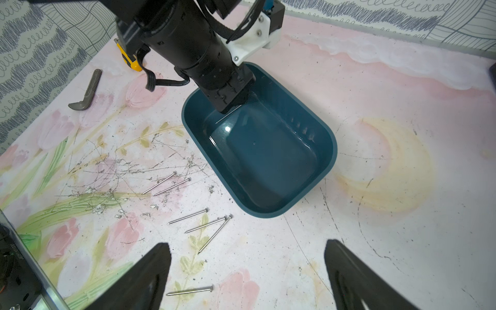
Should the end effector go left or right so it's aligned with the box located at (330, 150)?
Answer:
Right.
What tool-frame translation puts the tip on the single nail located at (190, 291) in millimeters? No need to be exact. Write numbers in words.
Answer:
Left: eighty-five millimetres, then down: two hundred seven millimetres, then forward: eighty-four millimetres.
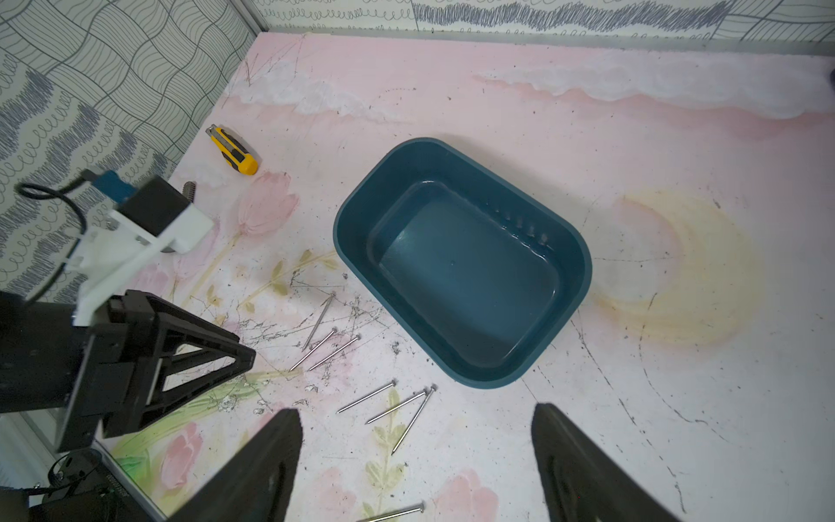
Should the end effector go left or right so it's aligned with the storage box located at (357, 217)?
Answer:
Left.
